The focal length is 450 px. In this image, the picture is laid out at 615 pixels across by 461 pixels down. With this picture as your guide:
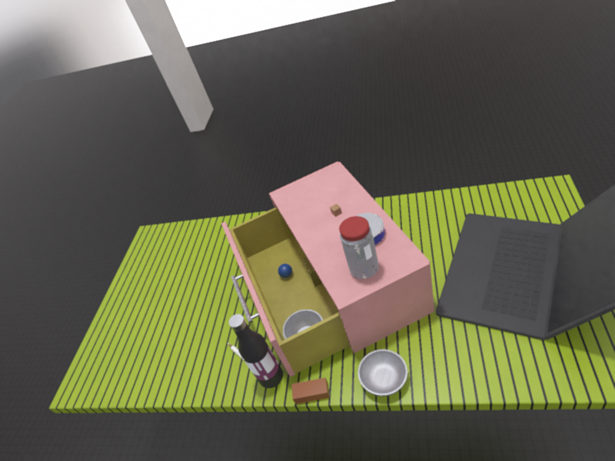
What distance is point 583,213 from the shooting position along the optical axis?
3.481ft

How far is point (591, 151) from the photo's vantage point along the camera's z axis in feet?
8.173

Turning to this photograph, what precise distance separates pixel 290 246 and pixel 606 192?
790 mm

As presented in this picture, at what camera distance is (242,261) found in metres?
1.111

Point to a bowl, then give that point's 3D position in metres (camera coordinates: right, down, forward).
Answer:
(382, 373), at (0.163, 0.310, 0.988)

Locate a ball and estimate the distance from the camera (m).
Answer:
(284, 270), 1.211 m

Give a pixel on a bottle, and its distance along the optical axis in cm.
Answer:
[257, 353], 93.9 cm

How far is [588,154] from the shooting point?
2.485 m

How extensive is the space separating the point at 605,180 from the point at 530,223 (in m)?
1.515

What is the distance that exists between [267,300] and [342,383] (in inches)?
12.30

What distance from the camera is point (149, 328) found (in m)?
1.250

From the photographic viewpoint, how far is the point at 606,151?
2464mm

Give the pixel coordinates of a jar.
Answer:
(359, 247)

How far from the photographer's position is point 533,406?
88.4 cm

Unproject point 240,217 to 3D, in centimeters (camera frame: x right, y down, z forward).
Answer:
(-22.1, -4.2, 149.2)

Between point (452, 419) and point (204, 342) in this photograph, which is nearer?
point (204, 342)

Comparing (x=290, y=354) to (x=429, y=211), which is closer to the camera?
(x=290, y=354)

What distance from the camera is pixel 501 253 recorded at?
112.0 centimetres

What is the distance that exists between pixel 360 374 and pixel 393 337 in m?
0.127

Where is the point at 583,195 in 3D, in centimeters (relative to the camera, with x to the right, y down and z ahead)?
(139.0, -17.6, 229.0)

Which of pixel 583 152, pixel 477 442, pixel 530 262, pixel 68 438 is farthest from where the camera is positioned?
pixel 583 152
